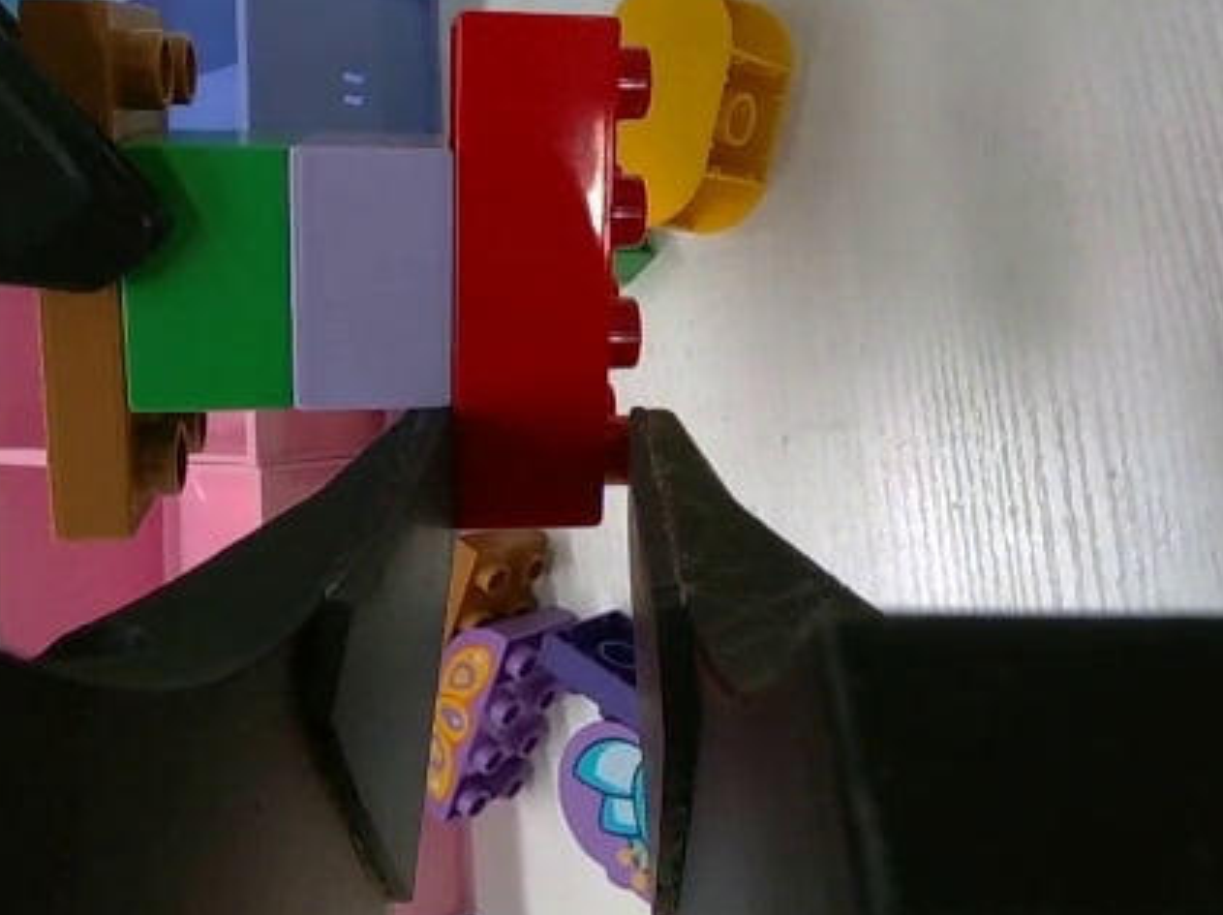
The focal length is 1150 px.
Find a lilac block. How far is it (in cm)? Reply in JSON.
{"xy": [367, 210], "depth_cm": 13.5}
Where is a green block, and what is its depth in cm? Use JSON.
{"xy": [207, 303], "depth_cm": 13.4}
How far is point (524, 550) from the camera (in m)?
0.334
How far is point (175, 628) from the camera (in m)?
0.077
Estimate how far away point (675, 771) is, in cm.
6.6
